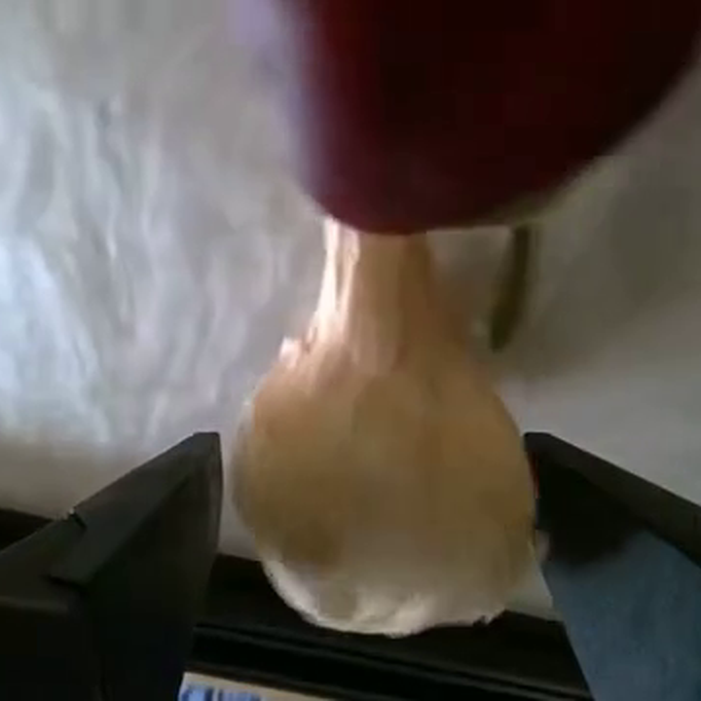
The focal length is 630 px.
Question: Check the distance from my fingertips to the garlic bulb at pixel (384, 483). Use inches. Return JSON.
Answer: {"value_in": 1.3}

